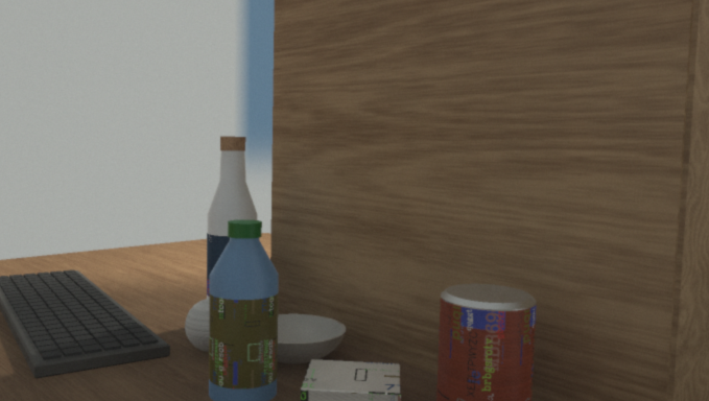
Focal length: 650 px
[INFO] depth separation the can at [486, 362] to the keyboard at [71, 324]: 22.7 centimeters
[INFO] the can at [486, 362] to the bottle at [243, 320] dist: 20.1 centimeters
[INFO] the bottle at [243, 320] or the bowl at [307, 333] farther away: the bowl
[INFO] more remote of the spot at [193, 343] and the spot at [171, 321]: the spot at [171, 321]
